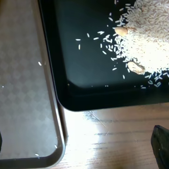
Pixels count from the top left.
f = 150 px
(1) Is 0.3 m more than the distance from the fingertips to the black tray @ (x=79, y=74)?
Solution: yes
